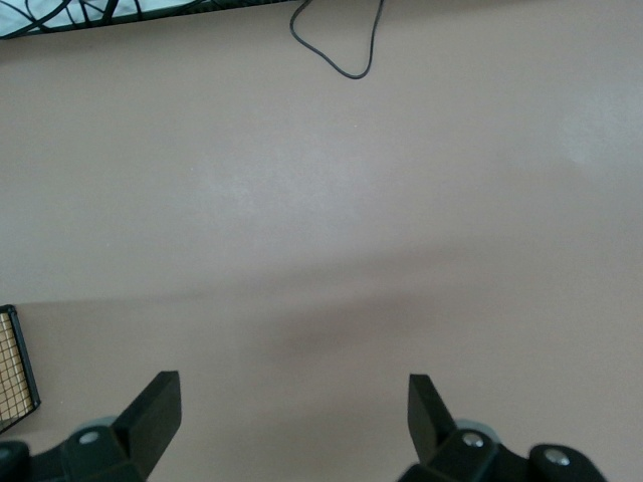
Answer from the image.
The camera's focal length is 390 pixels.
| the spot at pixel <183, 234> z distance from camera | 22.1 in |
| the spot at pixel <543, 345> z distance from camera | 23.3 in |
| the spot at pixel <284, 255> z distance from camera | 22.4 in |
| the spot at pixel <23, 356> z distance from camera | 22.0 in |
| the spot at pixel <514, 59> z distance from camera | 22.2 in |
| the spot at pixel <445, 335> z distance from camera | 23.0 in |
